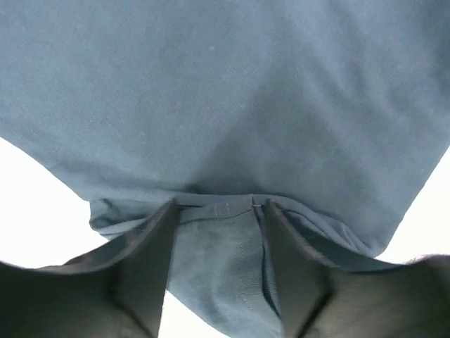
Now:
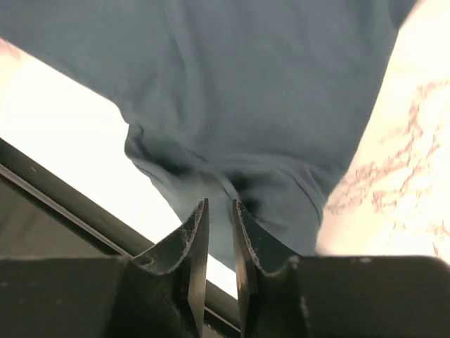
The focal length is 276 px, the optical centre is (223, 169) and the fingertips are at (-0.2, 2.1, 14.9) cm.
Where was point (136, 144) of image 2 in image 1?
[104, 221]
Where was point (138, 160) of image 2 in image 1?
[104, 229]
